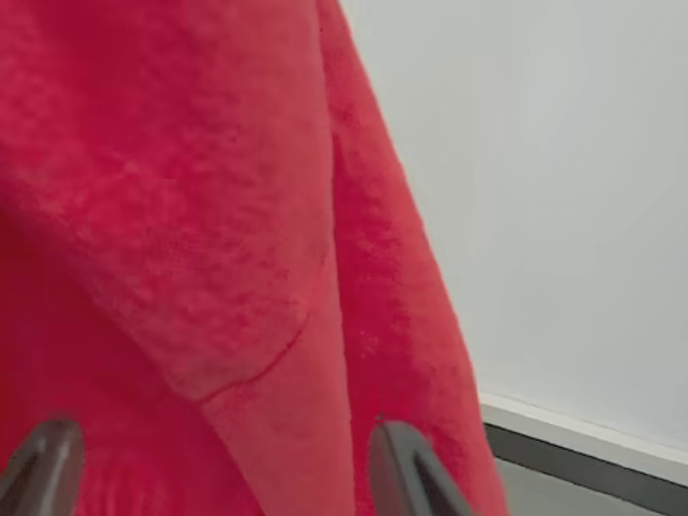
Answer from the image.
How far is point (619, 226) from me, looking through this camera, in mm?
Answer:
Maybe 567 millimetres.
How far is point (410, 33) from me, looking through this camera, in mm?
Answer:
Maybe 564 millimetres.
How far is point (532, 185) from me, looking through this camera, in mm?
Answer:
Maybe 580 millimetres.
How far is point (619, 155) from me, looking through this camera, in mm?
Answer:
Maybe 546 millimetres.
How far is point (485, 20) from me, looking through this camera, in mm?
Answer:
Maybe 541 millimetres.
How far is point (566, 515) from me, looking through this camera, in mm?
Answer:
Maybe 658 millimetres.
